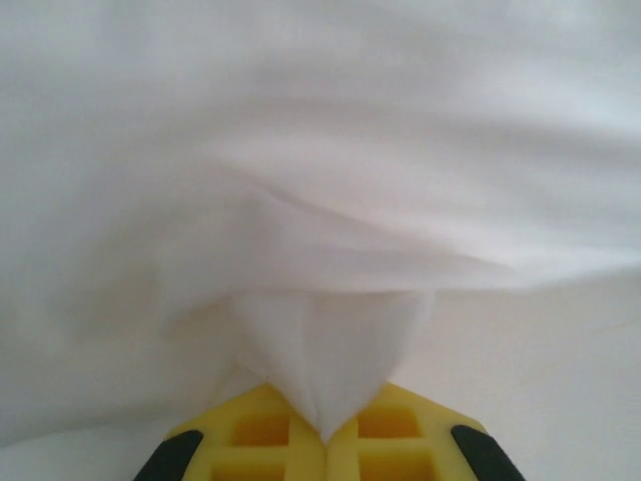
Distance of pixel (38,364) from the lens?
About 11.8 centimetres from the camera.
Which object, pixel (441,418) or pixel (211,281), has more distance to the camera?
Pixel (211,281), I'd say.
Please estimate how far pixel (100,134) lies from pixel (149,280).
Close to 5.2 centimetres.
More than 5 centimetres between the camera and pixel (100,134)? (Y/N)
Y
Depth estimate for pixel (149,280), please.
Depth: 13.2 centimetres.
